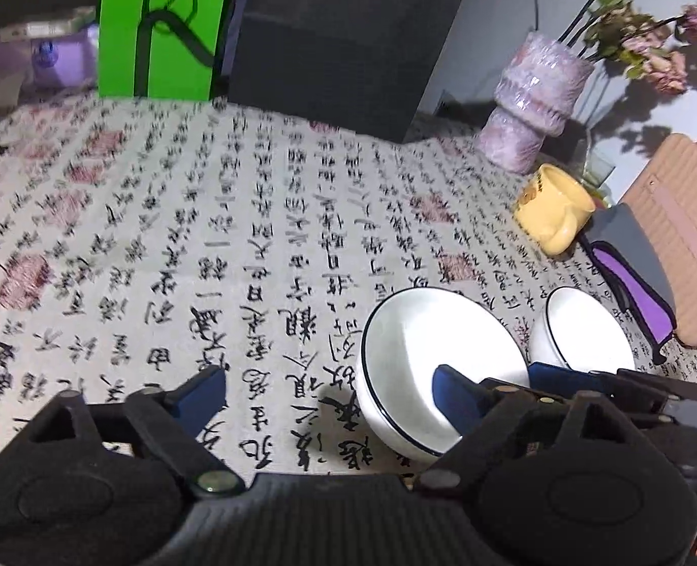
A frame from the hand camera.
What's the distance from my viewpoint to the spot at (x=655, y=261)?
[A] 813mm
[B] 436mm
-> B
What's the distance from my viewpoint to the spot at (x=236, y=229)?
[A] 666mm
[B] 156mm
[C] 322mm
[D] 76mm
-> C
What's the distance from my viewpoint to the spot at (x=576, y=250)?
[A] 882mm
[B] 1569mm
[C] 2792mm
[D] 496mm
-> D
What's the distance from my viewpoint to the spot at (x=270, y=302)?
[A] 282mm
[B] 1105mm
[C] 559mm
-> A
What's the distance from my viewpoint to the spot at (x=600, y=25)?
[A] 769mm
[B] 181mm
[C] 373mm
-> C
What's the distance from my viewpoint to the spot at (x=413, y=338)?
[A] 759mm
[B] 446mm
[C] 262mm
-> C
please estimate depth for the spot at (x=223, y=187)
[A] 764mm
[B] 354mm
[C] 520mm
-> B
